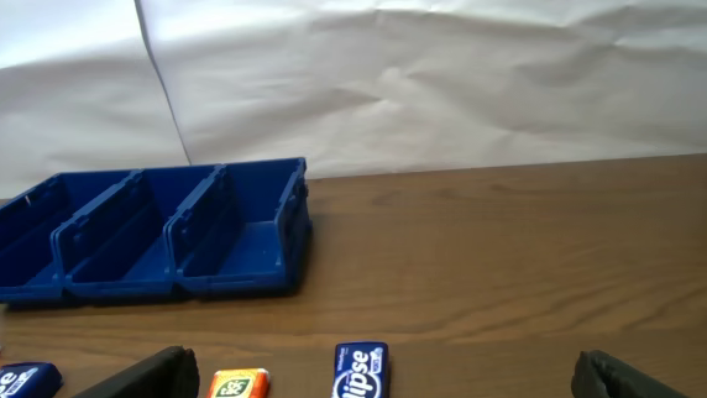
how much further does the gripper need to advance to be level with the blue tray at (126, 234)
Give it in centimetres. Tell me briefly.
Approx. 28.5 cm.
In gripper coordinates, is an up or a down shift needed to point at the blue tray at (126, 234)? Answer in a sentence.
You'd move down.
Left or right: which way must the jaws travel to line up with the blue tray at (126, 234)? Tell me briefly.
Going by the photo, left.
